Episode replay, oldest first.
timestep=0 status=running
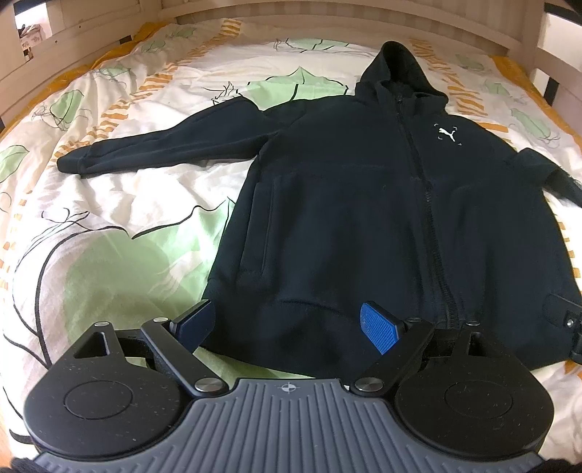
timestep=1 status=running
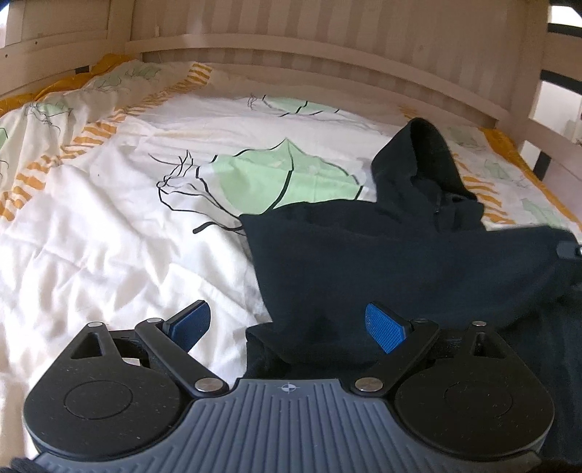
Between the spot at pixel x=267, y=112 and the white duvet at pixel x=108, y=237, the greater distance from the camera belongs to the spot at pixel x=267, y=112.
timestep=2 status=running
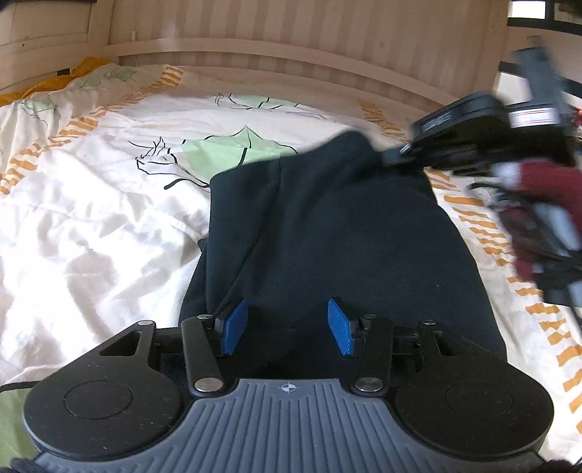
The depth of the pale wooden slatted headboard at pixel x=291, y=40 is 36 inches.
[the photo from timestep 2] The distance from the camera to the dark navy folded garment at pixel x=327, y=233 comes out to 7 inches.
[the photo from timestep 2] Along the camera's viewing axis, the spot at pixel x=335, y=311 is 5 inches out.
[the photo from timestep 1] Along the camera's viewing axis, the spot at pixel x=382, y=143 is 21 inches out.
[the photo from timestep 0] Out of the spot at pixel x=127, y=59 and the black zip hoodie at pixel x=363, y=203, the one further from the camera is the spot at pixel x=127, y=59.
